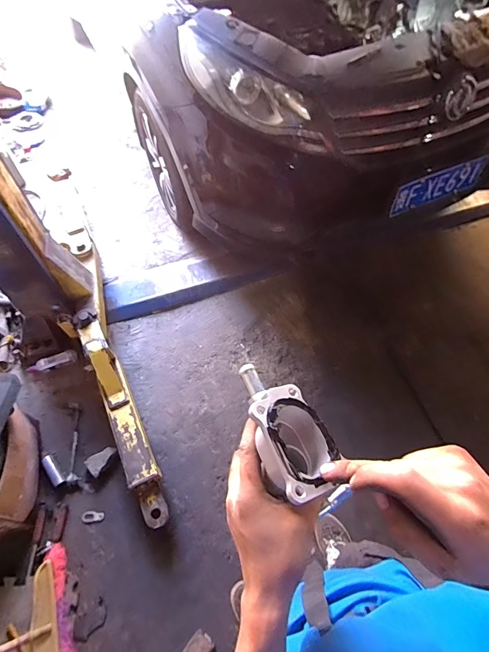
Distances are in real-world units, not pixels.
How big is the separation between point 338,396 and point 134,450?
881mm

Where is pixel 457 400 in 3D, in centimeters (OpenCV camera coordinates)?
(92.5, 32.5, 160.0)

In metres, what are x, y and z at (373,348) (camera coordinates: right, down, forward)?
(0.601, 0.106, 1.724)

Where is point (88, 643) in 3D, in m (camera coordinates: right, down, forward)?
(-0.507, 1.030, 1.198)

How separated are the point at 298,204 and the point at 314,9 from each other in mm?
995

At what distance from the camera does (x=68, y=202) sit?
231.7 cm

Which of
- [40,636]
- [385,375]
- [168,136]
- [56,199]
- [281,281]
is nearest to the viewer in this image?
[40,636]

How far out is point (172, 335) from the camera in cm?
185.3

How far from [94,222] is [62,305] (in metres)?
0.91

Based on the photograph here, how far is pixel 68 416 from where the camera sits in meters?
1.61

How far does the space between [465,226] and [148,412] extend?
7.091 feet

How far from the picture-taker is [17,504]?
3.969 ft

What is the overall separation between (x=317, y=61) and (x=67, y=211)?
170.6 cm

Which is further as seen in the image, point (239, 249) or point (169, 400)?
point (239, 249)

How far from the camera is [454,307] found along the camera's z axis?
1.82 meters

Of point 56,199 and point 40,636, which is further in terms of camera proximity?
point 56,199

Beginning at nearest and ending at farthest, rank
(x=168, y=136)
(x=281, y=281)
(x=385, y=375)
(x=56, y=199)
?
(x=168, y=136)
(x=385, y=375)
(x=281, y=281)
(x=56, y=199)

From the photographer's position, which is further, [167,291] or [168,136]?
[167,291]

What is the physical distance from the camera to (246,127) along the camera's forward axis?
51.13 inches

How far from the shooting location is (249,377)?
367 mm

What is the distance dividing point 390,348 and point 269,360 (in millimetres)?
556

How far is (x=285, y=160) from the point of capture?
1413 millimetres

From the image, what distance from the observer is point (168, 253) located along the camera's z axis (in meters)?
2.15
